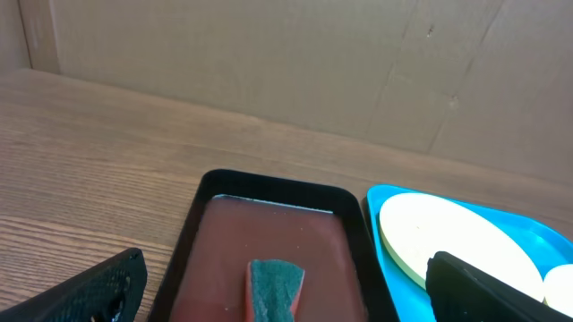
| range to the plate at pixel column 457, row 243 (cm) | 38.0 |
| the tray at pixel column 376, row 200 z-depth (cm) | 42.6 |
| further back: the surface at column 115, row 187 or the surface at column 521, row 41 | surface at column 521, row 41 |
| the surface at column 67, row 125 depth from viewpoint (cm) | 43.4 |
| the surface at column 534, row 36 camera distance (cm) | 50.8 |
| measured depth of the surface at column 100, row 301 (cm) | 7.3 |
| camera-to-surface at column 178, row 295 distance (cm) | 24.6 |
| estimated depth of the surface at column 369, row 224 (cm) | 38.6 |
